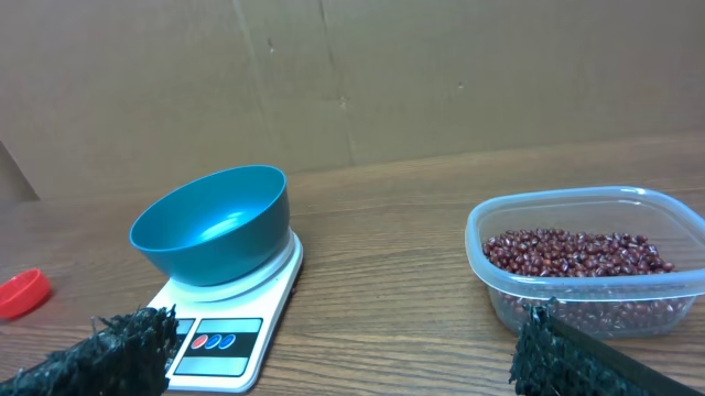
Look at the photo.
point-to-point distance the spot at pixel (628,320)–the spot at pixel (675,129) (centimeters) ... 43.2
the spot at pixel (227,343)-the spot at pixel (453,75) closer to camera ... spot at pixel (227,343)
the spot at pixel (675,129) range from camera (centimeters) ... 51.2
